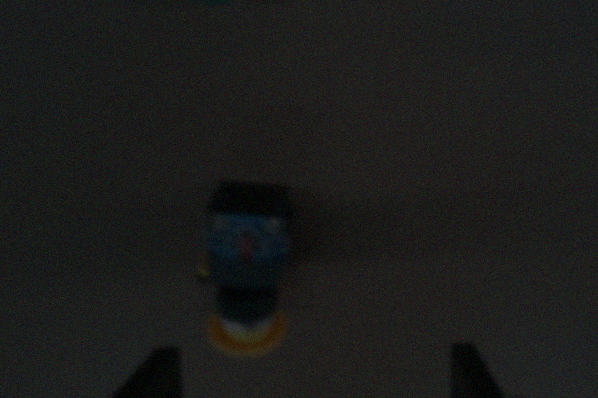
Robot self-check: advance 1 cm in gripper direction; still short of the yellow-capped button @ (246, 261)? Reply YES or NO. YES
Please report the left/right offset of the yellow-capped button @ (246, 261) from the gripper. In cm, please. 3.3 cm left
